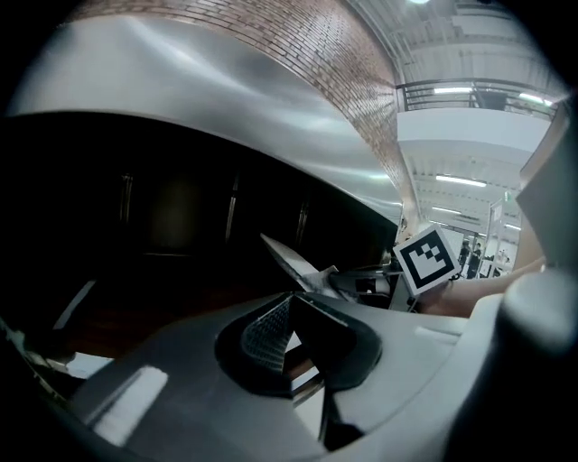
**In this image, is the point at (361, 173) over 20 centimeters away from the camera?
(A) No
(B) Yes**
(A)

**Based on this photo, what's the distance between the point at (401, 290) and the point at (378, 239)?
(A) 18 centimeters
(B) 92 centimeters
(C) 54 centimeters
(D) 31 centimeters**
(D)

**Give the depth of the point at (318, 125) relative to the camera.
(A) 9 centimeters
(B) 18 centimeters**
(A)

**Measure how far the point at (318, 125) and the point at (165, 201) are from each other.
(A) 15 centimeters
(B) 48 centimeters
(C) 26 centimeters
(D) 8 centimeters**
(B)

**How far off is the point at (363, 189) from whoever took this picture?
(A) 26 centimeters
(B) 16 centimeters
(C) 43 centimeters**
(B)

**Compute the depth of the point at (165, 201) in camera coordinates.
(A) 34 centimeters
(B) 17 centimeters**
(A)

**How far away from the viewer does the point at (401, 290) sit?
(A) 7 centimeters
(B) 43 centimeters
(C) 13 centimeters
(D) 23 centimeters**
(C)

